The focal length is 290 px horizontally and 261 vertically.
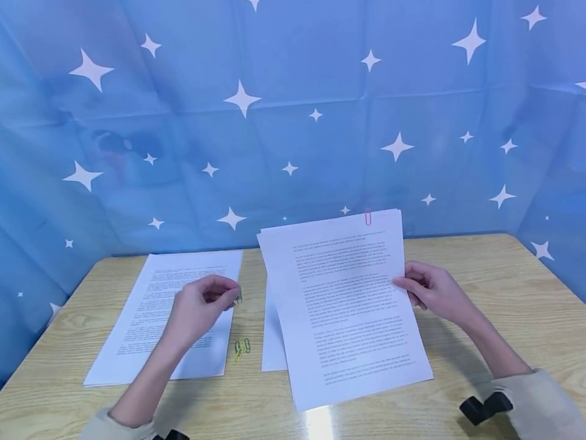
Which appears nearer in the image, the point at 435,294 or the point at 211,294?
the point at 435,294

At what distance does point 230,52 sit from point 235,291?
0.412 m

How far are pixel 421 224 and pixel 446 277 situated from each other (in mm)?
281

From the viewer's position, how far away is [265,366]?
0.459 meters

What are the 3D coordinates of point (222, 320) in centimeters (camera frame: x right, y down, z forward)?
(-12.8, 20.5, 53.7)

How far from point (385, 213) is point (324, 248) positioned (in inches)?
4.28

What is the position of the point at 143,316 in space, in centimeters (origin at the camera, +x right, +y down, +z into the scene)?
(-27.7, 20.0, 55.4)

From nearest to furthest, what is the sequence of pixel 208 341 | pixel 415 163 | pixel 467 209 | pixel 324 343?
pixel 324 343 → pixel 208 341 → pixel 415 163 → pixel 467 209

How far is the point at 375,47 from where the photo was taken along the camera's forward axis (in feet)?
1.472

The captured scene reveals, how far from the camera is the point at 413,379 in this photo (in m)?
0.420

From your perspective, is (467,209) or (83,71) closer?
(83,71)

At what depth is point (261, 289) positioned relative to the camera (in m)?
0.585

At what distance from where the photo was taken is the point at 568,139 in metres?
0.474

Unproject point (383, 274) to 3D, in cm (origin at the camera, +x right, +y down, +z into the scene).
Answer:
(14.4, 9.5, 44.8)

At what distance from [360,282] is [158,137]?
462mm

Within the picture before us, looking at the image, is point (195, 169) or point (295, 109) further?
point (195, 169)

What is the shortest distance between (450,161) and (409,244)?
22.8cm

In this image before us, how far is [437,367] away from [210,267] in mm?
484

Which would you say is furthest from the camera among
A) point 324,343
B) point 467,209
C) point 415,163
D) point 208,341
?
point 467,209

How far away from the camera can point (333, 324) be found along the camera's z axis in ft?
1.486

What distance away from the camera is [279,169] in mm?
585

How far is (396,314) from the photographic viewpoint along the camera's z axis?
45.0cm

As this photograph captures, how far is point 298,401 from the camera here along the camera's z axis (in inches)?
16.43
